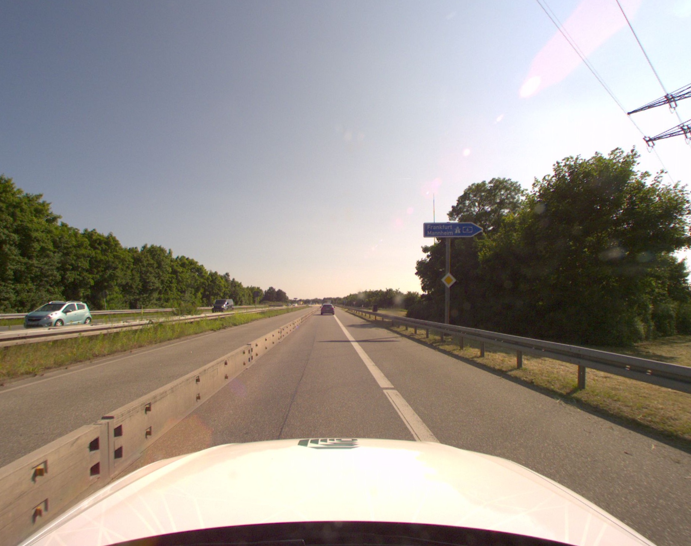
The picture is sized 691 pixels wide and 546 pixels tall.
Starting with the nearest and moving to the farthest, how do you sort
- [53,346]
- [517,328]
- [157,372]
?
[157,372] < [53,346] < [517,328]

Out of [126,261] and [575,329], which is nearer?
[575,329]

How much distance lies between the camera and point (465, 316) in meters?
25.6

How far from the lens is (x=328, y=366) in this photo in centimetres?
872

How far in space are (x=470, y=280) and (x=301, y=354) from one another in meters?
21.0

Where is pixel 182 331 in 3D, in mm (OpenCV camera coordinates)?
(-7523, 2669, 16079)

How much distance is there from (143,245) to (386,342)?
48.8 m

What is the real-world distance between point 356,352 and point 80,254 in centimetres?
3420

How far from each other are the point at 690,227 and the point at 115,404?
24.4 metres

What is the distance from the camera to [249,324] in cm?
2724

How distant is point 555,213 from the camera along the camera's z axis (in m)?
20.9

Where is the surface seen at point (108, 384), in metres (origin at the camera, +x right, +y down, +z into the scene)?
(-4.88, 2.24, 7.00)

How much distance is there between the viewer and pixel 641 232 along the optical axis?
20526mm

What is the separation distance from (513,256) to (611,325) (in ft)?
22.2

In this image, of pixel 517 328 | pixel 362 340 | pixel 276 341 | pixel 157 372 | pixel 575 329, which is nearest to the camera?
pixel 157 372

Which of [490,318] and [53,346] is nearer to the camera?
[53,346]

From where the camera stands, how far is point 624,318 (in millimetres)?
20120

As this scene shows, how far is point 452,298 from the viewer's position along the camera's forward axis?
2797 centimetres

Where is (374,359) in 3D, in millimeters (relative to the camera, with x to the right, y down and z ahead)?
(775, 2374, 10001)

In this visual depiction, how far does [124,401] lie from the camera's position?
5.65m

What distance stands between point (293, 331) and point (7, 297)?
23176mm

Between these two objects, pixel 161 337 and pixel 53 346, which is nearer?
pixel 53 346

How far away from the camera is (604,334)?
1884 cm
